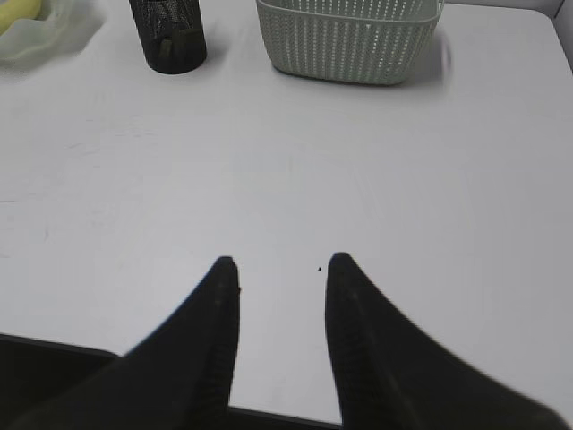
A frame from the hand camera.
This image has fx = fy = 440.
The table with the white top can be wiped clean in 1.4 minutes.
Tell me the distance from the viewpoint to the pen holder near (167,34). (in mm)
About 494mm from the camera.
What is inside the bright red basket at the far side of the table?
The basket there is a grey-green colour, not bright red.
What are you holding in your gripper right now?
Nothing, it's empty.
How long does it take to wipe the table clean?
Wiping the table clean takes 1.4 minutes.
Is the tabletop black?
No, it's white.
